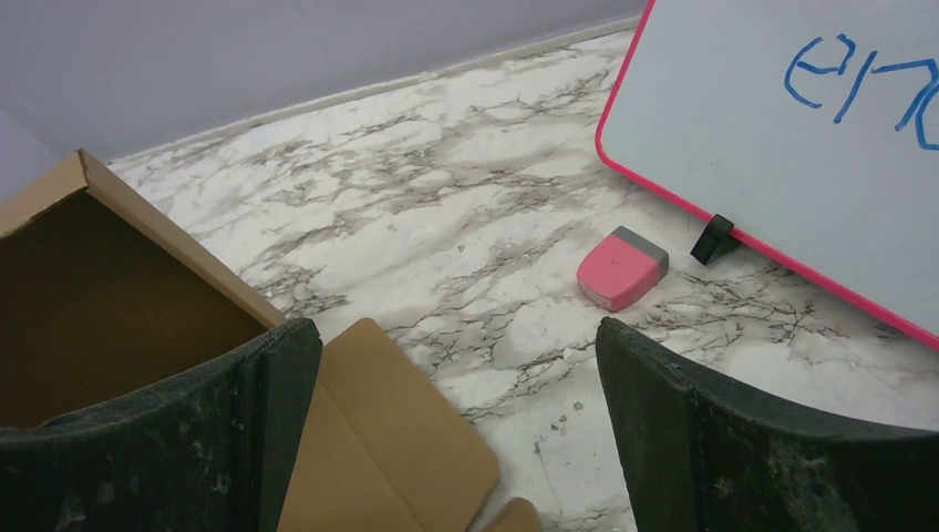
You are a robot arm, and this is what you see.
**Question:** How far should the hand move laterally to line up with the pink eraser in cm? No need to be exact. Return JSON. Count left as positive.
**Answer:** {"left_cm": -11}

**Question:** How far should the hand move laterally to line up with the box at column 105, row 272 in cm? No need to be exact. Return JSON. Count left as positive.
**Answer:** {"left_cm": 22}

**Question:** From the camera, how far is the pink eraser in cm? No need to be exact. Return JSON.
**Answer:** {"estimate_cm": 32}

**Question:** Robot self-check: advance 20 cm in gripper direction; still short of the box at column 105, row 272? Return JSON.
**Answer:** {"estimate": false}

